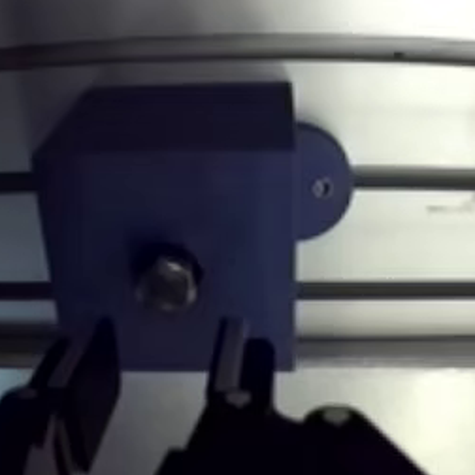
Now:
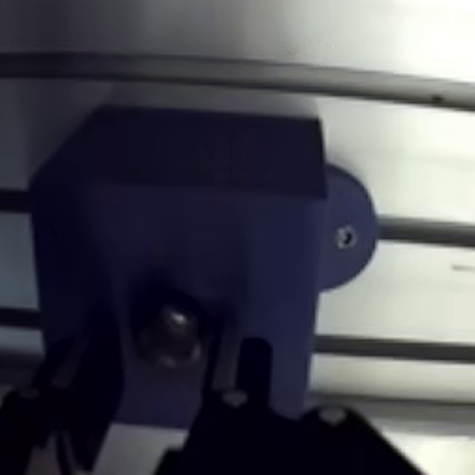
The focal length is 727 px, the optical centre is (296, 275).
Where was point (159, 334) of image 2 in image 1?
[156, 282]
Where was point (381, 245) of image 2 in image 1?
[357, 193]
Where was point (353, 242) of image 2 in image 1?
[330, 192]
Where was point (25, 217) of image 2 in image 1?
[31, 196]
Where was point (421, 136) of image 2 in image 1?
[386, 90]
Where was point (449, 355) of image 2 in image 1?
[434, 292]
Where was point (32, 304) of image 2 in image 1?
[44, 277]
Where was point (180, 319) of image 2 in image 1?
[175, 267]
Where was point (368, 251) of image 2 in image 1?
[345, 200]
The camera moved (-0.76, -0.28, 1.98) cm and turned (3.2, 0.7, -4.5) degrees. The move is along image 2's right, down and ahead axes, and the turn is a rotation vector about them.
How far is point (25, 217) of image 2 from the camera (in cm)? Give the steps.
Same point in image 1: (31, 196)
Lens distortion: too large to triangulate
Depth ≈ 24.8 cm
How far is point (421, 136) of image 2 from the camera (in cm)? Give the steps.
Same point in image 1: (386, 90)
Lens distortion: too large to triangulate
Depth ≈ 23.4 cm
